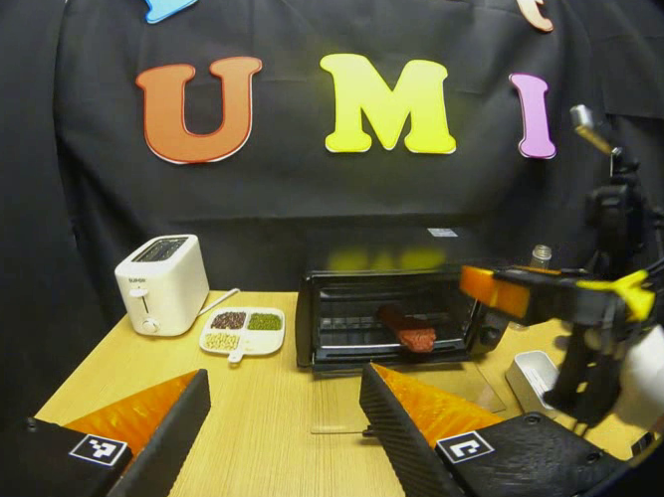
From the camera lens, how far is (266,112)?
0.627 m

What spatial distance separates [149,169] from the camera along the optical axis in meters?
0.602

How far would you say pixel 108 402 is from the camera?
31.1cm

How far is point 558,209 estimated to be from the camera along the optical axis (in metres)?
0.764

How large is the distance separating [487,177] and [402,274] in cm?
52.5

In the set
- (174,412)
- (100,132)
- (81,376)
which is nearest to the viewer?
(174,412)

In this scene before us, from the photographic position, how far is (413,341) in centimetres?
43.3

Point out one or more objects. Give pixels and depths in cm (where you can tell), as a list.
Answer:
- white toaster [161,281]: 44.0 cm
- black electric oven [390,313]: 50.7 cm
- small white tray [535,378]
- wooden table [271,492]

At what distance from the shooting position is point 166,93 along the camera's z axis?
556mm

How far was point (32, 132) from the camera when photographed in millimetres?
410

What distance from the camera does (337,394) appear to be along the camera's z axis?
1.304ft

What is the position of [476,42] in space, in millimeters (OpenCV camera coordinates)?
(427, -627, 627)

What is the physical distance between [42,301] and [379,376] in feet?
2.472

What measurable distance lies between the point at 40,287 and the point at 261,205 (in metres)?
0.567

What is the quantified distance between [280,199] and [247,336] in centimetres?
34.5

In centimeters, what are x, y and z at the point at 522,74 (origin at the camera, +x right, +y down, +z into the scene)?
(56.8, -54.5, 64.9)

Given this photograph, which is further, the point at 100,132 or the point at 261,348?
the point at 100,132

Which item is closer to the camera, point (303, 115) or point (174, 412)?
point (174, 412)
